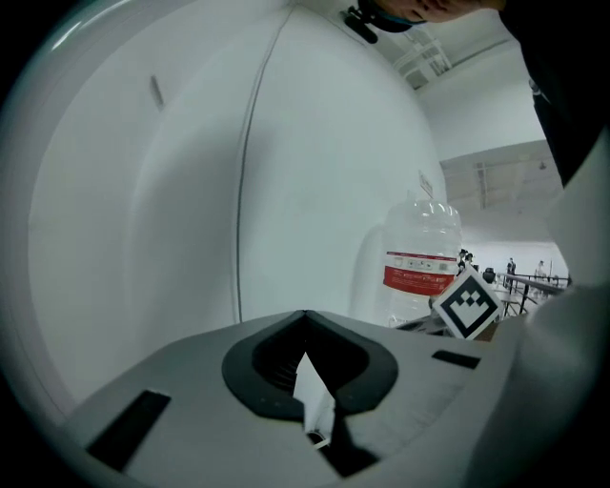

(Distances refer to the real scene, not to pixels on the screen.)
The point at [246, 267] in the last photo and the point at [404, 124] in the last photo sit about 1146 mm from each other.
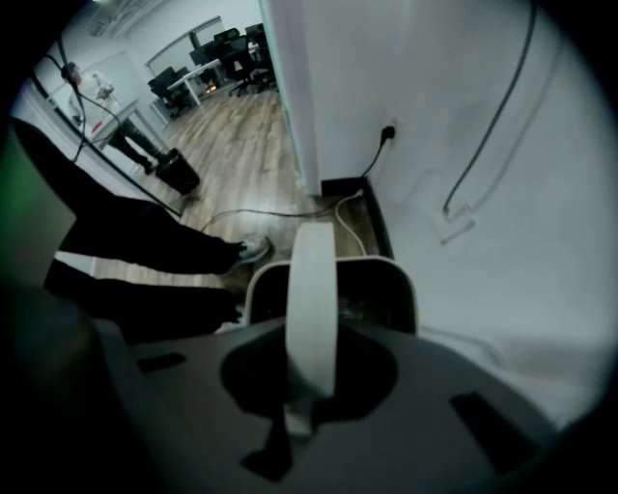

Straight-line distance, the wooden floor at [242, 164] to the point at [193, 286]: 786 mm.
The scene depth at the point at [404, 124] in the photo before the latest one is 641 mm.
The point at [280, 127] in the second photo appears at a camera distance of 966 mm.
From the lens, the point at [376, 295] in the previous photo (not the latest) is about 478 mm away.
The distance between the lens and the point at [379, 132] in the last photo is 376 mm.
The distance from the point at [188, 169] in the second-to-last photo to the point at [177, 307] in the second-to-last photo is 285 mm.
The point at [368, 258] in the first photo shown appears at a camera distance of 449 mm.
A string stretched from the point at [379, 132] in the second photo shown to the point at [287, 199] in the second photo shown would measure 479 mm.
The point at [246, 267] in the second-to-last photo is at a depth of 289 mm.
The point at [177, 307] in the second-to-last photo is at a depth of 222 mm.
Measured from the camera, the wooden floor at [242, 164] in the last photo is 844 mm away.
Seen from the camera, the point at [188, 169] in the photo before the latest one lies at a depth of 228 mm.
